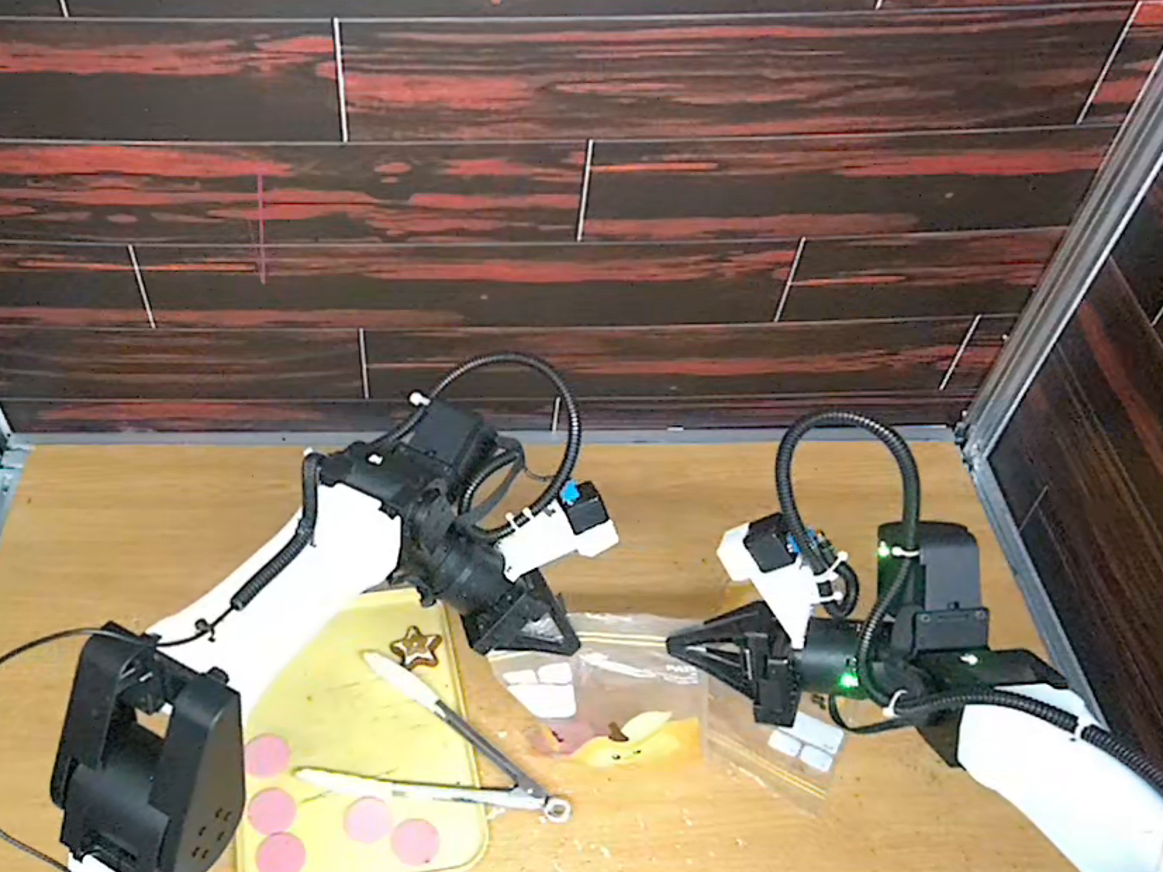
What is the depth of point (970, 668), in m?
0.64
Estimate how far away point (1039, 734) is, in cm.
57.4
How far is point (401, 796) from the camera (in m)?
0.92
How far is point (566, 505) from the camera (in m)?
0.78
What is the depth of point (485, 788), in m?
0.93
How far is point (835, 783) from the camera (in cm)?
94.2
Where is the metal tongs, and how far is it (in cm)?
(514, 792), 91.0 cm
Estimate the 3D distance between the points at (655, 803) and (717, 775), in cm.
7.0
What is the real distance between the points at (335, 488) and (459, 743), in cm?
37.7
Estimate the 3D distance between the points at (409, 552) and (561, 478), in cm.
14.0
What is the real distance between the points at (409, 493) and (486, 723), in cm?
38.3
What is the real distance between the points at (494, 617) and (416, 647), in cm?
25.5
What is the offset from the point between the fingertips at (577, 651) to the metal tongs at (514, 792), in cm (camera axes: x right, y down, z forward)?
-4.7, 13.1, 6.3
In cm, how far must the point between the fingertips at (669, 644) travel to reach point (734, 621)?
6.1
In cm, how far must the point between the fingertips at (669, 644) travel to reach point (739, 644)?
6.9
